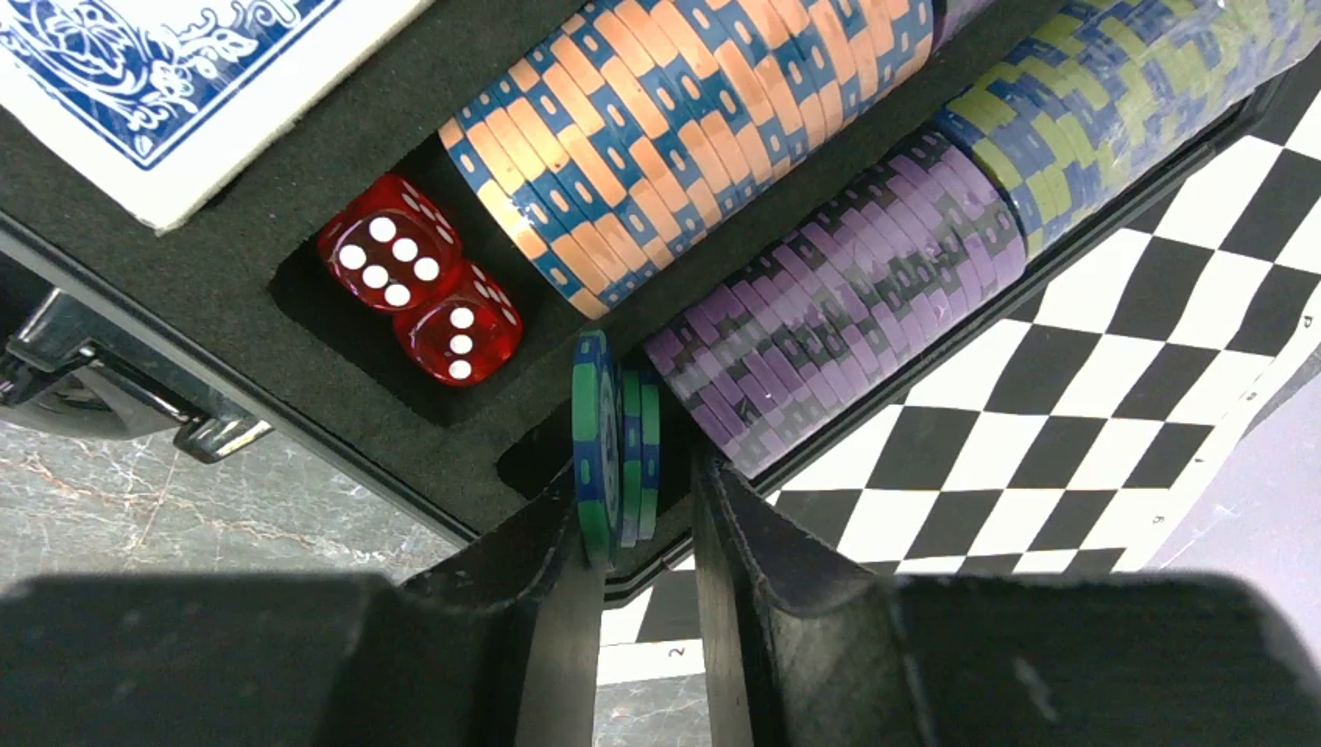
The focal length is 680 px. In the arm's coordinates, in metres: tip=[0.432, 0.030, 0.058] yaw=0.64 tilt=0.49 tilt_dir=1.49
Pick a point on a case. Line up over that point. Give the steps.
Case: at (203, 312)
Where the gripper would land: (650, 451)
Offset right in the picture ≈ -0.073 m
Offset up in the picture ≈ 0.048 m
Picture right, in the arm's axes = (cos(yaw), sin(yaw)) = (cos(0.64), sin(0.64)) = (0.802, 0.597)
Picture up, in the arm's axes = (-sin(yaw), cos(yaw)) = (-0.597, 0.802)
Move = offset right * picture right + offset up * picture up = -0.073 * (0.802, 0.597) + 0.048 * (-0.597, 0.802) = (-0.087, -0.005) m
Target = tip + move = (0.432, 0.030) + (-0.087, -0.005) = (0.345, 0.025) m
Length of the move = sqrt((-0.087)^2 + (-0.005)^2) = 0.087 m
Lined up before moving (within 0.02 m)? 0.087 >= 0.02, so no
